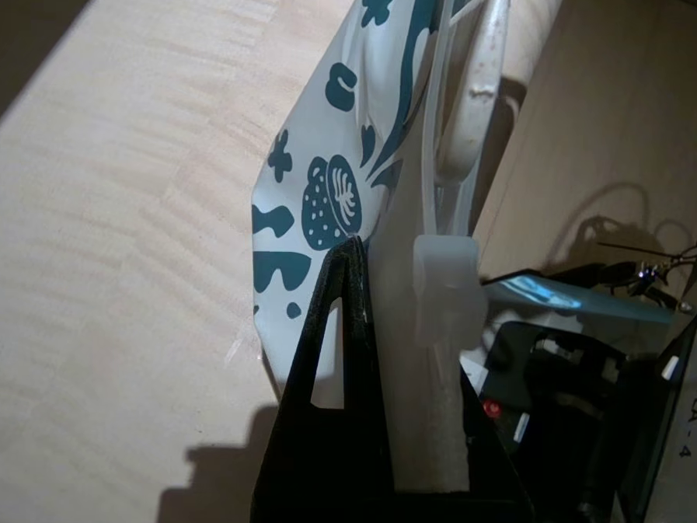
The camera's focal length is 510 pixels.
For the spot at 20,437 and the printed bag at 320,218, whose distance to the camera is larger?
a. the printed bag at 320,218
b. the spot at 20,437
b
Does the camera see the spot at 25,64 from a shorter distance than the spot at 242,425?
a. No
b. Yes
a
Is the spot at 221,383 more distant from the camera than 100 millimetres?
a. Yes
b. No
a
